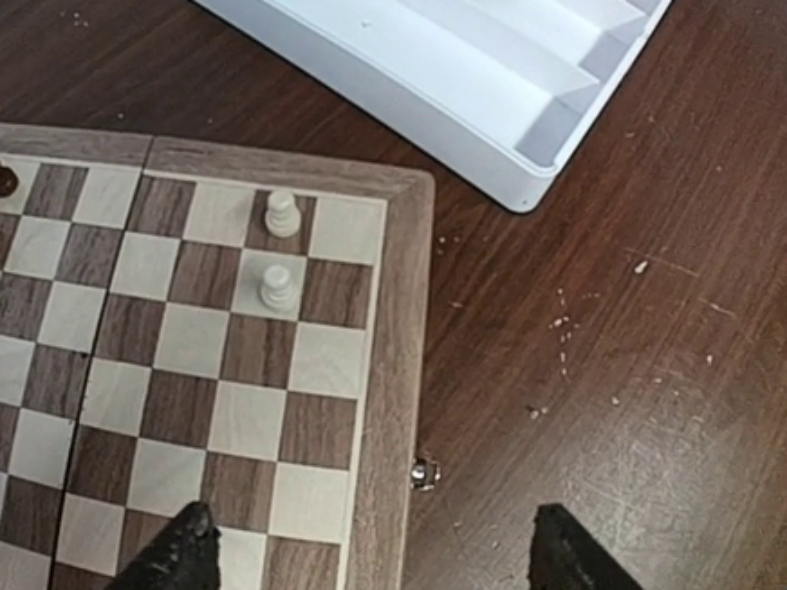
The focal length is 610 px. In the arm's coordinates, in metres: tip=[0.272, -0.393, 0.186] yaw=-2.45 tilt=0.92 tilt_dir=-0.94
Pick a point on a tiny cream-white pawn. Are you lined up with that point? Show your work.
Tiny cream-white pawn: at (284, 217)
Going straight down, the gripper lands at: (348, 529)
Offset right in the image ≈ -0.031 m
Offset up in the image ≈ 0.131 m
Image right, in the arm's axes = (cos(yaw), sin(yaw)) = (cos(-2.45), sin(-2.45)) = (-0.770, -0.638)
Image up, in the arm's axes = (-sin(yaw), cos(yaw)) = (0.638, -0.770)
Move = offset right × image right + offset up × image up = -0.031 × (-0.770, -0.638) + 0.131 × (0.638, -0.770) = (0.107, -0.081) m
Target = tip + move = (0.272, -0.393) + (0.107, -0.081) = (0.379, -0.474) m
Distance to move = √(0.107² + (-0.081)²) = 0.134 m
Lined up (within 0.02 m)? 0.134 ≥ 0.02, so no
